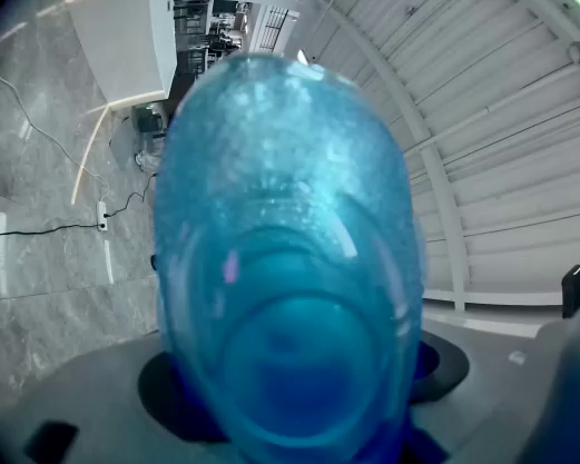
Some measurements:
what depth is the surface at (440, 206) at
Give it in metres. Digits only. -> 1.3
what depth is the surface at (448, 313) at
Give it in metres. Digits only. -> 1.2
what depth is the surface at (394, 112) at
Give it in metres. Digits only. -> 1.5
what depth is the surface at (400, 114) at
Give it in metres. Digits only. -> 1.4
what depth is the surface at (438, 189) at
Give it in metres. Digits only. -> 1.3
